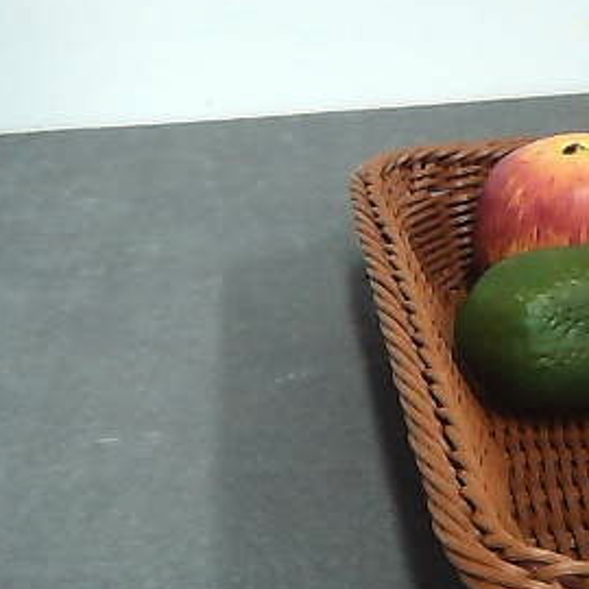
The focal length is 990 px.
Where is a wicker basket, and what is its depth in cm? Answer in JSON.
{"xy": [550, 518], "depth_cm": 30.3}
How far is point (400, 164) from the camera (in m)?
0.432
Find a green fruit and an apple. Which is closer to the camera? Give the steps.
Green fruit: pixel (583, 326), depth ≈ 31.7 cm
Apple: pixel (574, 188), depth ≈ 36.3 cm
Comparison: 31.7 < 36.3
Closer to the camera: green fruit
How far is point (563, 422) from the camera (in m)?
0.342
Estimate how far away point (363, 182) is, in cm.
41.4
